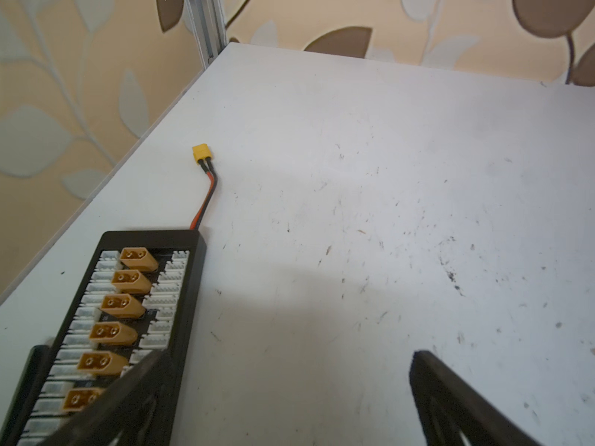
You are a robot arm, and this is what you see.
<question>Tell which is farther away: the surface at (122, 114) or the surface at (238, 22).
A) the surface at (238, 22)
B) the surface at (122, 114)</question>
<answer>A</answer>
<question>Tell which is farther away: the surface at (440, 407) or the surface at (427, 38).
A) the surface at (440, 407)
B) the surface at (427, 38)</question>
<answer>B</answer>
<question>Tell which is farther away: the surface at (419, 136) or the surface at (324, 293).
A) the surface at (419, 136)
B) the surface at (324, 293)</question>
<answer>A</answer>
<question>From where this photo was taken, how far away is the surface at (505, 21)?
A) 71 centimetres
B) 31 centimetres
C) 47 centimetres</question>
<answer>B</answer>
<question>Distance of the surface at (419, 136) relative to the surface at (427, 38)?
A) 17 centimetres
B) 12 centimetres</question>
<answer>A</answer>
